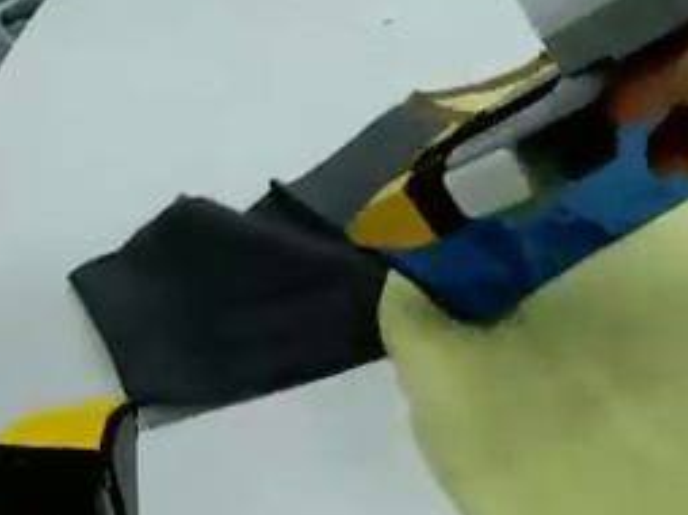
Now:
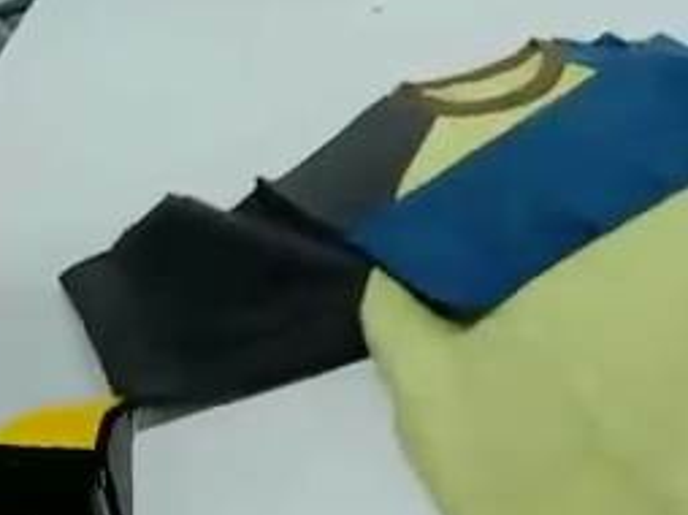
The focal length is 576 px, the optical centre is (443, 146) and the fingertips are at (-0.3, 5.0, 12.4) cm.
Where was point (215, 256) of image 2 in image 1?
[228, 257]
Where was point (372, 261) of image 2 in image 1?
[388, 264]
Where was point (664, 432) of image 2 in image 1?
[678, 433]
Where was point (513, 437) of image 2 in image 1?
[530, 438]
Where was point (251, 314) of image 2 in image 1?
[266, 314]
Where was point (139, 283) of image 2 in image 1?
[151, 283]
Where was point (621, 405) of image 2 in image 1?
[636, 407]
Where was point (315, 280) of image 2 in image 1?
[330, 282]
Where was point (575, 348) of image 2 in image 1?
[590, 351]
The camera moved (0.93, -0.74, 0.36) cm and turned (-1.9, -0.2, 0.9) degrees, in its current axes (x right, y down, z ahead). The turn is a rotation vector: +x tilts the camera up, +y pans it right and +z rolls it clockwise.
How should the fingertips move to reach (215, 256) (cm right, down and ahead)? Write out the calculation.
In image 1: (228, 257)
Lens distortion: too large to triangulate
Depth by eye ≈ 29.1 cm
Right of the camera ≈ -12.4 cm
Down from the camera ≈ 5.9 cm
From the fingertips = (right, down, depth) - fingertips = (-12.4, 5.9, 29.1) - (-0.3, 5.0, 12.4) = (-12.1, 0.9, 16.7) cm
Would the fingertips close on that exact spot? no
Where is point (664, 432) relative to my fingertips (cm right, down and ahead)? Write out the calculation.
In image 1: (678, 433)
Lens distortion: noticeable, but triangulation still works here
With the camera's turn undone = (678, 433) rotated by (1.9, 0.2, -0.9) degrees = (681, 406)
Shift in y = 406 - 432 = -26 px
Pixels from centre = 406 - 146 = 260 px
Depth = (focal length × move down - pixels from centre × move ahead) / shift = (576 × (-0.74) - 260 × 0.36) / (-26) = (-426.24 - 93.6) / (-26) = -519.84 / (-26) = 20.0 cm
Right of the camera ≈ 8.9 cm
Down from the camera ≈ 11.5 cm
From the fingertips = (right, down, depth) - fingertips = (8.9, 11.5, 20.0) - (-0.3, 5.0, 12.4) = (9.2, 6.5, 7.6) cm
Would the fingertips close on that exact spot? no
